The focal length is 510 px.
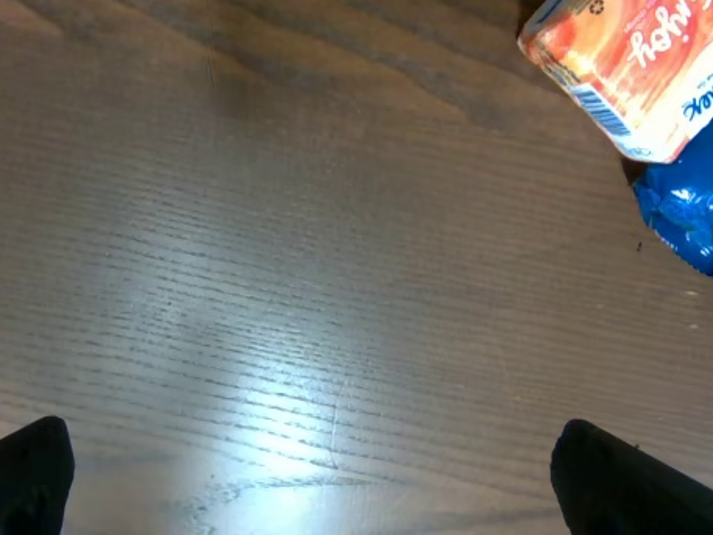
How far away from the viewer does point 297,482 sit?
0.854ft

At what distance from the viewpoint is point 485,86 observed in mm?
213

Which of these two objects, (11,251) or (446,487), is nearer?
(11,251)

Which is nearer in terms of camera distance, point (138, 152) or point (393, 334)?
point (138, 152)

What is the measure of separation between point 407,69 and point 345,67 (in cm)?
2.5

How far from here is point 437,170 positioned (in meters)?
0.221

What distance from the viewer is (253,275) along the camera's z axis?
0.730 ft

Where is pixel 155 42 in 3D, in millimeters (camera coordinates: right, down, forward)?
(-78, -87, 188)

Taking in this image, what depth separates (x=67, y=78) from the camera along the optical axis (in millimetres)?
186

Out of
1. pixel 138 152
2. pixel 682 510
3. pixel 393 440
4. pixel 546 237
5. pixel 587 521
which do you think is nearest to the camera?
pixel 682 510

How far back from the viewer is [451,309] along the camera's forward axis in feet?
0.795

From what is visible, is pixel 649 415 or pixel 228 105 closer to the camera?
pixel 228 105

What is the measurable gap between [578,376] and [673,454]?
0.080 metres

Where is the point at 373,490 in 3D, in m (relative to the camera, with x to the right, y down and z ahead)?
(0.009, 0.118, 0.269)

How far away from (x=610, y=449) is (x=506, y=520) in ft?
0.771

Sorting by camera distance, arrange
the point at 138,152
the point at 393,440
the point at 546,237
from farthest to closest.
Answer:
the point at 393,440 → the point at 546,237 → the point at 138,152

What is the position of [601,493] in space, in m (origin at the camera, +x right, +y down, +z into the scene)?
(0.039, 0.037, 0.085)

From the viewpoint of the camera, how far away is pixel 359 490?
0.267 metres

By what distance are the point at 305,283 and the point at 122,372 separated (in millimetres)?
96

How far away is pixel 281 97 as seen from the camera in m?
0.202

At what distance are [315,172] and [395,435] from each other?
5.46 inches

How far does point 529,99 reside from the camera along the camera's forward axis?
218mm

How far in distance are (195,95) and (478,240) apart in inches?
5.35
